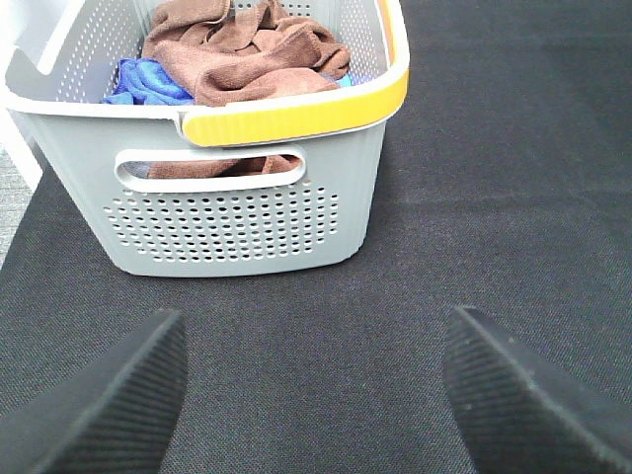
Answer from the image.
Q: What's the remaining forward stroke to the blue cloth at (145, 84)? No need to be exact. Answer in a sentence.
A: The forward distance from the fingertips along the gripper's axis to the blue cloth at (145, 84) is 40cm.
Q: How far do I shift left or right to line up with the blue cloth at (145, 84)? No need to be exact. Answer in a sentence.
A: Centering the tool tip on the blue cloth at (145, 84) calls for a sideways translation of 16cm left.
